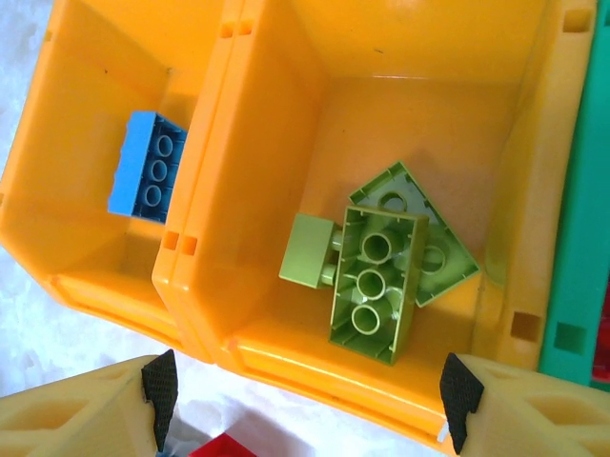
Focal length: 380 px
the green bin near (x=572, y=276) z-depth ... 3.8 inches
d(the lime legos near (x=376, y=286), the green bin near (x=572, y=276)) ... 3.1 inches
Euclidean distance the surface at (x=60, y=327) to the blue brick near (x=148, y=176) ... 5.4 inches
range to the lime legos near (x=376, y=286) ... 6.4 inches
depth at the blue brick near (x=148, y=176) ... 8.9 inches
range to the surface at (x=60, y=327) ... 10.5 inches
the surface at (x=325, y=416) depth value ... 7.5 inches
